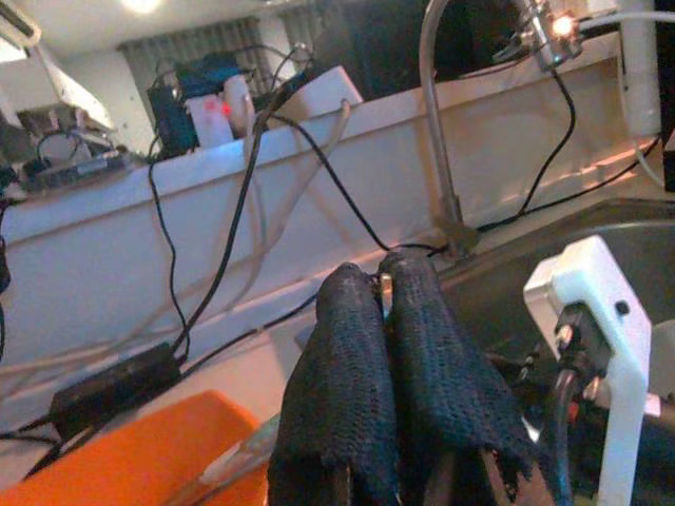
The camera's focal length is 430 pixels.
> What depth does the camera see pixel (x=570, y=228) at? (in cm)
58.2 cm.
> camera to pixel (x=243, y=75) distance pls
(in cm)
50.9 cm.
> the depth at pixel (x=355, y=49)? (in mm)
617 mm.
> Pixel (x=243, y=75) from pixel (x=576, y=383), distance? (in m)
0.493 m.
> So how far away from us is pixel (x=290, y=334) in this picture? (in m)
0.515 m.
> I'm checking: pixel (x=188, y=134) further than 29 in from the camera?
No.
